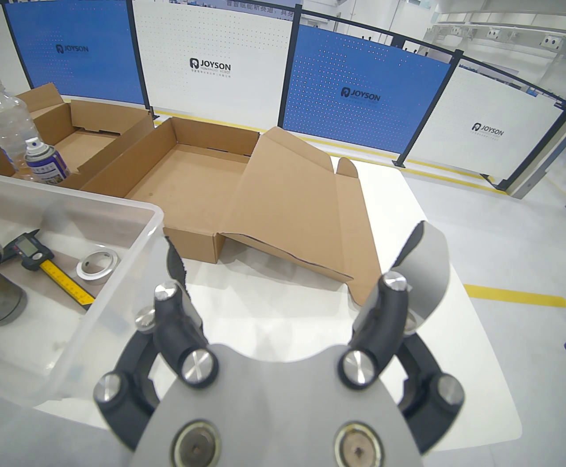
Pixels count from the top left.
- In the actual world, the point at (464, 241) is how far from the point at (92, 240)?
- Approximately 2.18m.
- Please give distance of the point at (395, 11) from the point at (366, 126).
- Approximately 1.19m.
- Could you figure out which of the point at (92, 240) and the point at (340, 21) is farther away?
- The point at (340, 21).
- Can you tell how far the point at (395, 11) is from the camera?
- Approximately 2.01m.
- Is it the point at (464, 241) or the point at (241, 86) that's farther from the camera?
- The point at (241, 86).
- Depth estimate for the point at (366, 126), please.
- Approximately 2.27m.
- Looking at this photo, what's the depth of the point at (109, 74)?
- Approximately 2.12m.
